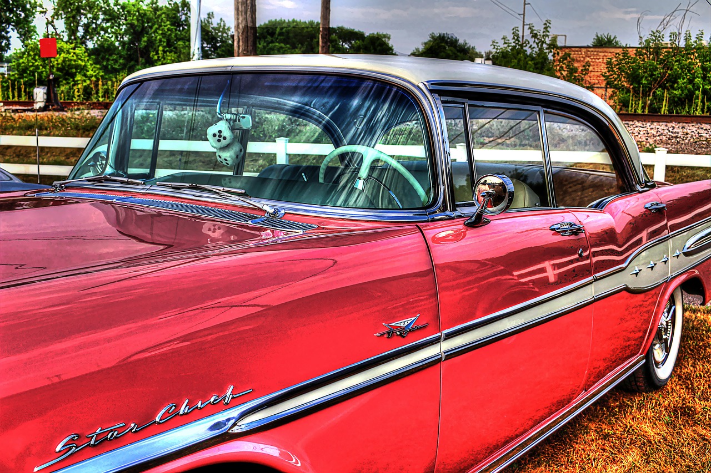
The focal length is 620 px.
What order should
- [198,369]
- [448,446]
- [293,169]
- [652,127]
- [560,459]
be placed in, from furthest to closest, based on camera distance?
[652,127], [560,459], [293,169], [448,446], [198,369]

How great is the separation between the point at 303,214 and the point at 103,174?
112 cm

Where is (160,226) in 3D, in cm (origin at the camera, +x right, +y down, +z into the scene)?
(-64, -3, 201)

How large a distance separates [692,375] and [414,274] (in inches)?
113

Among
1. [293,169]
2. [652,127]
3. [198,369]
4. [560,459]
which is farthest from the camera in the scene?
[652,127]

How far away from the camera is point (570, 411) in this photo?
8.33ft

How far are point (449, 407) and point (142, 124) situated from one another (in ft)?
5.91

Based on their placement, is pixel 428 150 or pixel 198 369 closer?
pixel 198 369

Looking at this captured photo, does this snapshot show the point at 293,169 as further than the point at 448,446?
Yes

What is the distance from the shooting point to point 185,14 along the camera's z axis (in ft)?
180

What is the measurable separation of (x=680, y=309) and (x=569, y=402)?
1.69m

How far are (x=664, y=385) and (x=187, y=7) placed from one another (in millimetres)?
56672

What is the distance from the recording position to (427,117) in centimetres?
213

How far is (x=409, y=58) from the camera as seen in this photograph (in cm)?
255

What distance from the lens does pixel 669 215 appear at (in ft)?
10.6

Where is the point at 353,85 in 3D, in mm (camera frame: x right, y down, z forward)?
(-9, -548, 2223)

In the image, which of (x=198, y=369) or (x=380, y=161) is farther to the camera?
(x=380, y=161)

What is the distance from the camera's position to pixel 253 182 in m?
2.33

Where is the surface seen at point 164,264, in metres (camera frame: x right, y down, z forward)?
(-0.46, 0.07, 1.47)

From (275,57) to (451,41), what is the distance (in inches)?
2255

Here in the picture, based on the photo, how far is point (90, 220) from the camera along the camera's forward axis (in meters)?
2.11

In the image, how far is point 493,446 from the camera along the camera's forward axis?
2084 millimetres

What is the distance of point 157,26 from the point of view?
51.0m
